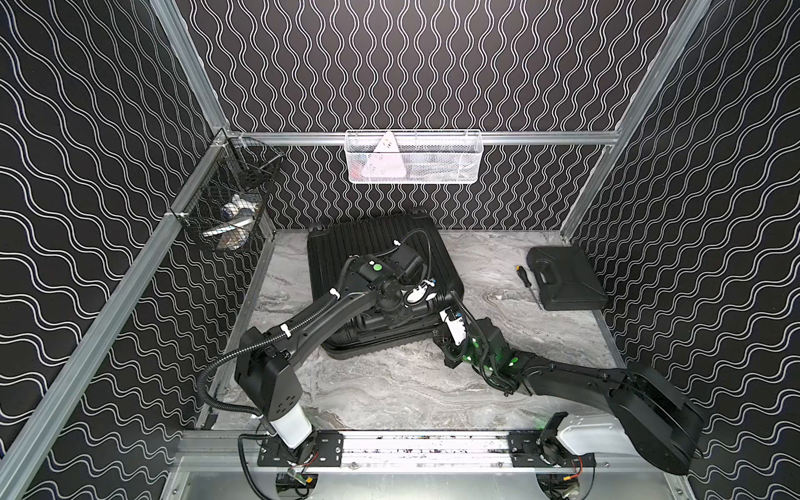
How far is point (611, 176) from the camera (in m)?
1.01
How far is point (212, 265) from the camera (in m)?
0.90
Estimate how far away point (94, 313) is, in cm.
54.4
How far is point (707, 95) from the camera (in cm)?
68.9
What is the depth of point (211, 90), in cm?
85.1
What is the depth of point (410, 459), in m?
0.75
